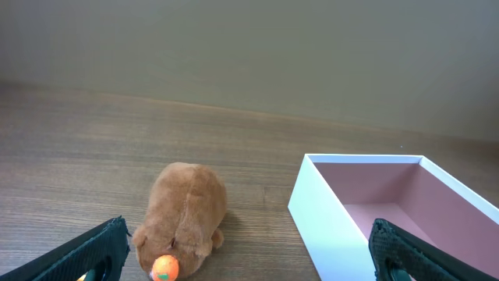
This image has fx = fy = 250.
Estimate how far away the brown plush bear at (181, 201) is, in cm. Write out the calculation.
Real size ≈ 8.8 cm
Edge pixels: (176, 257), (185, 163)
Size in pixels = √((185 - 176)² + (257 - 163)²) = 94 px
Distance = focal length × real size / size in pixels = 250 × 8.8 / 94 = 23.4 cm
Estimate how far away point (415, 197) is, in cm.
35.8
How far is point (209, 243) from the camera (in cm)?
23.6
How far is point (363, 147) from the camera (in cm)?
55.1
